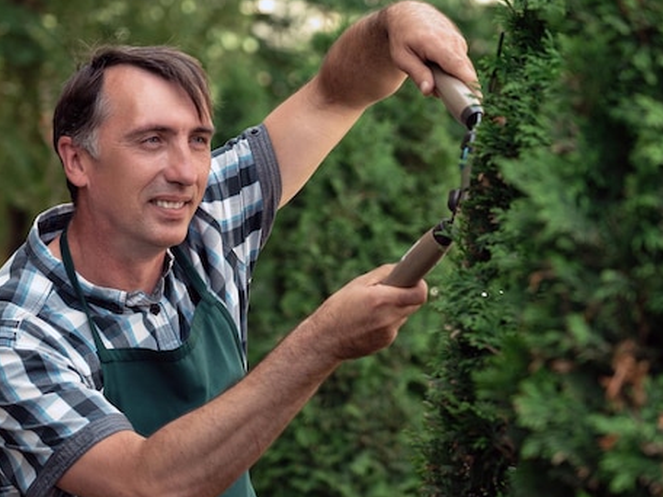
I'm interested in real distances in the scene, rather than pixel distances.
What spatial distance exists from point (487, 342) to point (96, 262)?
119 centimetres

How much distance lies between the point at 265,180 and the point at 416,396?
8.38ft

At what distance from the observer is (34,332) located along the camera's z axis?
101 inches

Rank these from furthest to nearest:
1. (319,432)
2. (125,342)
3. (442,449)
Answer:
(319,432), (125,342), (442,449)

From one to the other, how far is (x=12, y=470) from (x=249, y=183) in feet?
3.32

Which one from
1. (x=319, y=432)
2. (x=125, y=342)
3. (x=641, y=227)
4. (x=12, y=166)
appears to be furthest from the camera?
(x=12, y=166)

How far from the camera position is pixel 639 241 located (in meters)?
1.46

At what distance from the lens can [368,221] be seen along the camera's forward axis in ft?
18.0

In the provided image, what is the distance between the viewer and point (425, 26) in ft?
8.70

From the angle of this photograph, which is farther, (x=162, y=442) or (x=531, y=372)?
(x=162, y=442)

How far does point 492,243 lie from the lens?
1978mm

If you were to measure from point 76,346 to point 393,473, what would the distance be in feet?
9.96

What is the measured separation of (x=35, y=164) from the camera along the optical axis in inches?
515

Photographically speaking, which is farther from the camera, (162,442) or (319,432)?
(319,432)

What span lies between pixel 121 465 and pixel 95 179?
0.76m

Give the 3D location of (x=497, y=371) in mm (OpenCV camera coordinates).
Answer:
(216, 160, 1644)

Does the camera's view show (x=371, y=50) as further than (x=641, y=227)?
Yes

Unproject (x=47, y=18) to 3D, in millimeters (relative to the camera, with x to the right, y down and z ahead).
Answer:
(-2852, -2313, 12805)

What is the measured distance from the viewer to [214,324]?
2.90m

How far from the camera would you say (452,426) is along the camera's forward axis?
208 centimetres

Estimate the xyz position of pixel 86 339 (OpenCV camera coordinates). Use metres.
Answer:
(-0.51, 0.19, 2.66)

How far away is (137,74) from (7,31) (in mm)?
10513

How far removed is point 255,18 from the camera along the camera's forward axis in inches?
553
